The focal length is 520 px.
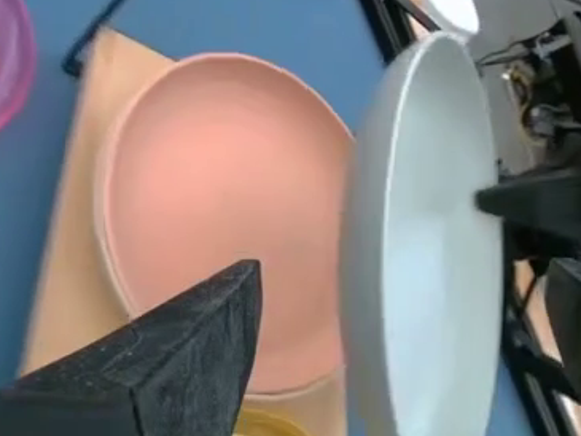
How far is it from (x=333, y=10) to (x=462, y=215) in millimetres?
359

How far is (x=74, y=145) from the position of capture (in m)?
0.282

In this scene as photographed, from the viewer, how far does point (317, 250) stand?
0.338 m

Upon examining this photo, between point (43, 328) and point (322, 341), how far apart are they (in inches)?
5.68

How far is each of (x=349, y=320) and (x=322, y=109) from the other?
0.210m

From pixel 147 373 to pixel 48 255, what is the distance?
217mm

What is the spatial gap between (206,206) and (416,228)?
0.408ft

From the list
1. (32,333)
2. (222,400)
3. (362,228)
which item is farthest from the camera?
(32,333)

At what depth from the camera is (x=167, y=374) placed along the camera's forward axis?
69mm

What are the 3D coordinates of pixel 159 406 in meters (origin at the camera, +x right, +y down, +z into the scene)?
(-0.016, 0.024, 0.068)

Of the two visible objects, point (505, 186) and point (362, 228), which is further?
point (505, 186)

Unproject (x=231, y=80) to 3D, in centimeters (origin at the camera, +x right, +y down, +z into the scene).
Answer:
(-3.3, -8.1, 30.7)

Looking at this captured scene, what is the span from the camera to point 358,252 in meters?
0.153

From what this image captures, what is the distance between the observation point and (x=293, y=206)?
1.093ft

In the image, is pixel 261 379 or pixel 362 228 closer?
pixel 362 228

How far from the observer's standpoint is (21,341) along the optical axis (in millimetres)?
275

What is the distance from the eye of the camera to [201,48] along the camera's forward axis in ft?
1.373

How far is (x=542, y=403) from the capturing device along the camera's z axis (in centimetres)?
59.5

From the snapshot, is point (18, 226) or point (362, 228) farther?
point (18, 226)

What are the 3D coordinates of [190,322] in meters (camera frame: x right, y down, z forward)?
(-0.014, 0.015, 0.079)

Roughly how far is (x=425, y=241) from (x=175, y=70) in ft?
0.529

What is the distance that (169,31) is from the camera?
40.4 centimetres

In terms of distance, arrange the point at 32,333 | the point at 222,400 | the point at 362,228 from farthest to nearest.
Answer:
the point at 32,333 → the point at 362,228 → the point at 222,400
